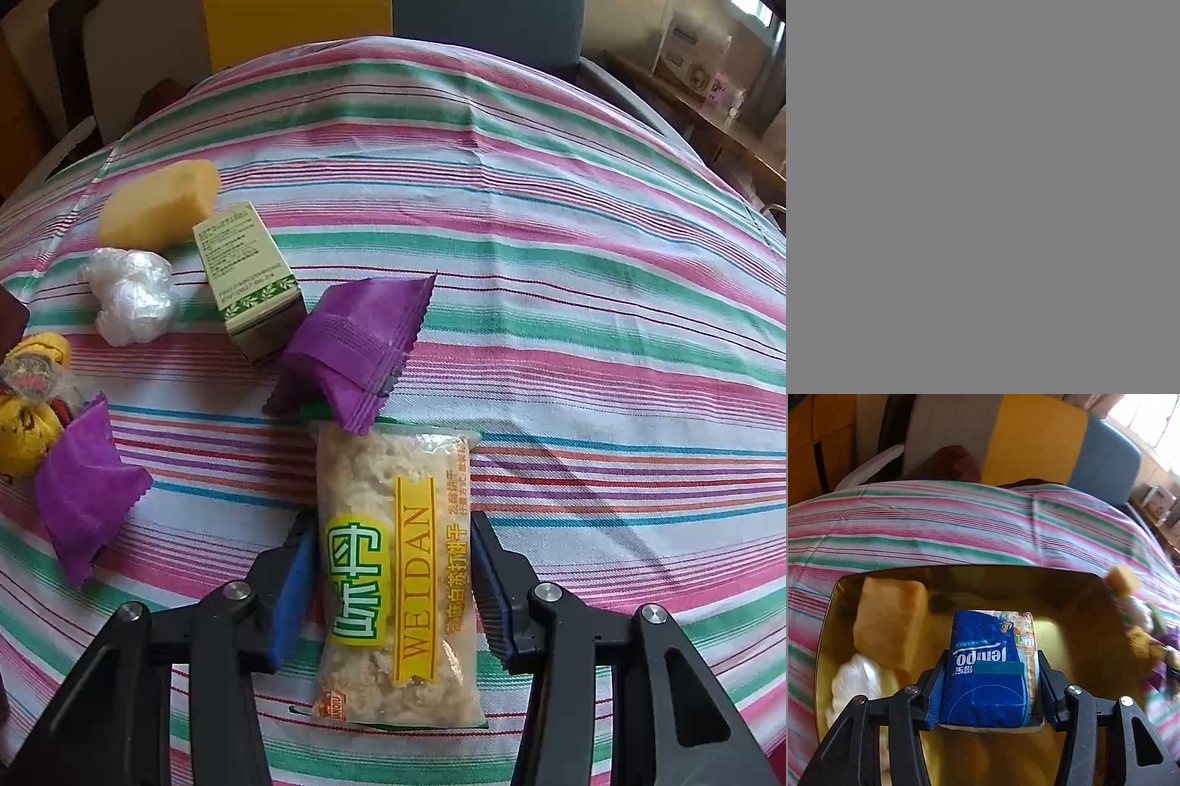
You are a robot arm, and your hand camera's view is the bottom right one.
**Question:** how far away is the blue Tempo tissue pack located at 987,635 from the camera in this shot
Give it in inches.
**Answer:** about 4.1in

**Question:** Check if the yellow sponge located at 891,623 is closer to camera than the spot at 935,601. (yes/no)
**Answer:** yes

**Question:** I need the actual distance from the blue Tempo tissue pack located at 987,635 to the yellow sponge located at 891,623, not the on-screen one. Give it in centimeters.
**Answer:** about 7.8cm

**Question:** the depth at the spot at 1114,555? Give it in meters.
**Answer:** about 0.313m

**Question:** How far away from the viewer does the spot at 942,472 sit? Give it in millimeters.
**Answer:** about 605mm

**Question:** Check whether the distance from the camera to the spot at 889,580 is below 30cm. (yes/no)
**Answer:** yes

